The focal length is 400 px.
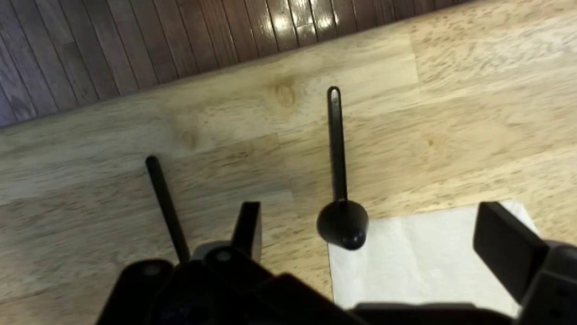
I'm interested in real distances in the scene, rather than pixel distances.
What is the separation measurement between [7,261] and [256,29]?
0.960 meters

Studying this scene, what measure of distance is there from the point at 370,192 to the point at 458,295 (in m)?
0.116

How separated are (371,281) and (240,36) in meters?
0.952

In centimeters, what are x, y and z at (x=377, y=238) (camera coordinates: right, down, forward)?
(6.6, 5.6, 29.1)

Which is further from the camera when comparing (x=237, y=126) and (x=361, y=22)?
(x=361, y=22)

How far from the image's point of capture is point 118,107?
0.250m

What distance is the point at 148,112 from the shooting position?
25.2 cm

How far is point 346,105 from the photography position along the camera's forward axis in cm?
26.1

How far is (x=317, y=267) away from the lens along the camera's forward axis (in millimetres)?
293

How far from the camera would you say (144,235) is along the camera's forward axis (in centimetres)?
27.3

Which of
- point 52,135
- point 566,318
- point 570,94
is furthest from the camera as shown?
point 570,94

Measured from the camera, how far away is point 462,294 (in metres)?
0.310

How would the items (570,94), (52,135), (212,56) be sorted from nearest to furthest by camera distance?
(52,135), (570,94), (212,56)

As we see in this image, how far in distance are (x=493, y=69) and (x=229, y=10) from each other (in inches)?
37.59

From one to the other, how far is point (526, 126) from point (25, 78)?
48.40 inches

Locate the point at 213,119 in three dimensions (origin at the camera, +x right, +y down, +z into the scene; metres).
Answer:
(-0.048, -0.028, 0.256)

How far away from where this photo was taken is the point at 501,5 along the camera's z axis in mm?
253

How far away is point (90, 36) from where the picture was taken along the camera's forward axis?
3.566ft

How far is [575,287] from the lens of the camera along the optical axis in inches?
3.63

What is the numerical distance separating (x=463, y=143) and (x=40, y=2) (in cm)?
116.5

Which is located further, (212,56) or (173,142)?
(212,56)

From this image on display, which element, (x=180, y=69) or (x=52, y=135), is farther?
(x=180, y=69)

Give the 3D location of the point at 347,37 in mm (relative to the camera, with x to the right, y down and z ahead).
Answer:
(38, -79, 254)
